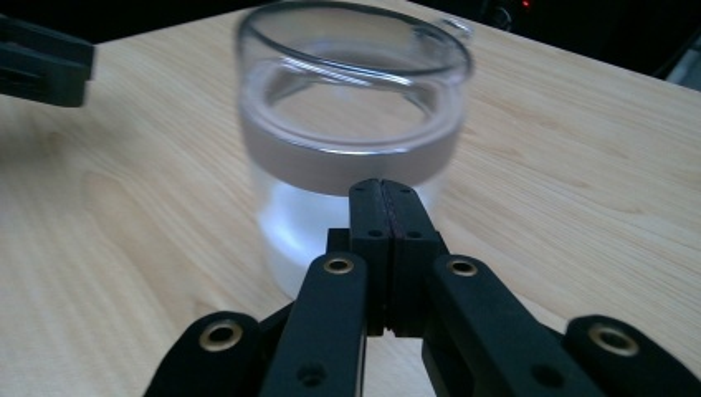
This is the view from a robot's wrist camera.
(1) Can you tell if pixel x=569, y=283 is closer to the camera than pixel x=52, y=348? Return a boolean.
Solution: false
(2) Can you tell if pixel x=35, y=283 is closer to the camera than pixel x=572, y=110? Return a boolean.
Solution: true
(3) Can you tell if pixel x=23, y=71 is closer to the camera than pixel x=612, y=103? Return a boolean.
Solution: true
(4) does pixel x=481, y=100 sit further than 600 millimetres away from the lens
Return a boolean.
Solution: false
